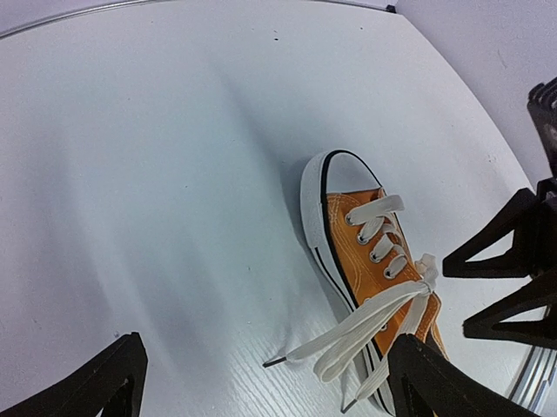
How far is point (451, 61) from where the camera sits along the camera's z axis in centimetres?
57.6

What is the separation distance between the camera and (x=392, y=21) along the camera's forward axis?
548mm

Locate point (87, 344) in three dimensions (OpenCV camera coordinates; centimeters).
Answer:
(-12.4, 9.6, 15.8)

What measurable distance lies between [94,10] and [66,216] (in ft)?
0.973

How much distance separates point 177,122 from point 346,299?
0.210m

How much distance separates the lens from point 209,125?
263mm

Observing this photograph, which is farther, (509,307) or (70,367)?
(70,367)

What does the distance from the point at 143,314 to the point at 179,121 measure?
169mm

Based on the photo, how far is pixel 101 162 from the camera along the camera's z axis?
0.703 feet

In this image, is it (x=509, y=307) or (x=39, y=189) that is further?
(x=39, y=189)

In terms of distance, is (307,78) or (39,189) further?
(307,78)

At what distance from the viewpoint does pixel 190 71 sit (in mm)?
284

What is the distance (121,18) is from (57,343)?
35.8cm

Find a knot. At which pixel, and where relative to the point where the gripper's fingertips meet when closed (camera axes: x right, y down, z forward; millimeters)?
[424,280], offset (109, 3, 95)

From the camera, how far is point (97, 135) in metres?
0.222

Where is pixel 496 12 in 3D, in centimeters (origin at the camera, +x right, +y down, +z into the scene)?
(50.2, -42.5, 43.0)

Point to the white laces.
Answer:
[348,323]

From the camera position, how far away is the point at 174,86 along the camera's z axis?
0.270m

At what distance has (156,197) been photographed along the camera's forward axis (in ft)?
0.719
